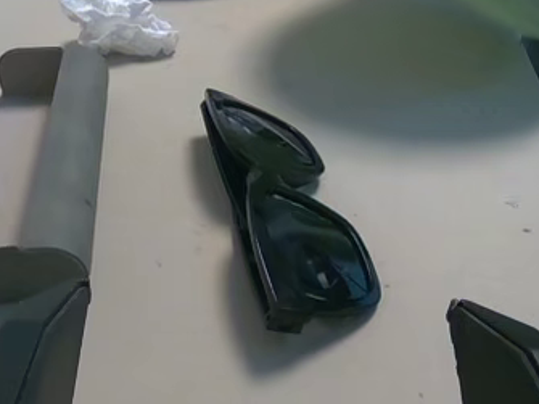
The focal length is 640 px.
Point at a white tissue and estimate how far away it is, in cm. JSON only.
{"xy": [118, 24], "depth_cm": 37.7}
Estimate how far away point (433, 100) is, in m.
0.360
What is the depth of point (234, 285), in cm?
25.4
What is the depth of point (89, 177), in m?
0.274
